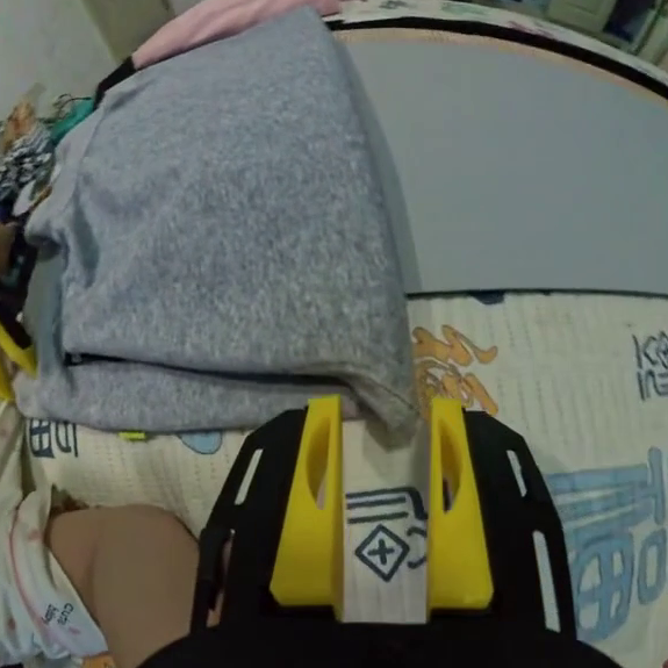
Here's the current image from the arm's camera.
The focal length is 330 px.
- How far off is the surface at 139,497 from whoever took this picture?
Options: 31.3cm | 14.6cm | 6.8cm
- 31.3cm
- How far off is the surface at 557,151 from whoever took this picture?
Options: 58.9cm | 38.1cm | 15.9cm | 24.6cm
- 38.1cm
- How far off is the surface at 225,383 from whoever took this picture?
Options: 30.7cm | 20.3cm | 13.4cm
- 30.7cm
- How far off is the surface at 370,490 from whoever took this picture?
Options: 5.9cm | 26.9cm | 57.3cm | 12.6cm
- 26.9cm
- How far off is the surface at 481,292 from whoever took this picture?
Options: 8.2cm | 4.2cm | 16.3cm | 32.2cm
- 32.2cm
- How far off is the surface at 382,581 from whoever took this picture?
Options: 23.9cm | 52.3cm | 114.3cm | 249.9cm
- 23.9cm
